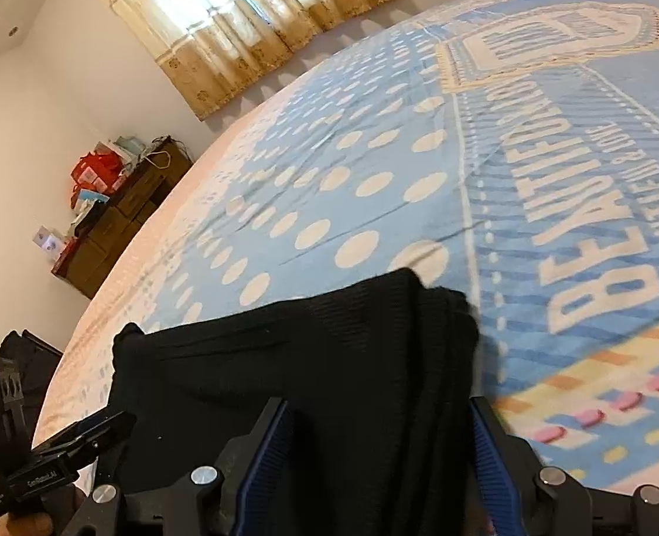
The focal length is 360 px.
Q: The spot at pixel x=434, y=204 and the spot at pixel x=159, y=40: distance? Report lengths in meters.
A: 2.617 m.
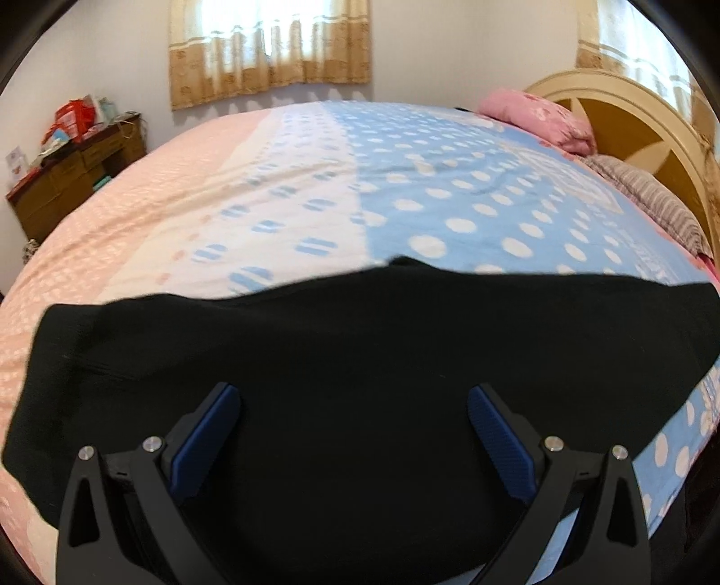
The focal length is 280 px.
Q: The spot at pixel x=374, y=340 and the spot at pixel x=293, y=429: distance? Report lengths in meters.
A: 0.054 m.
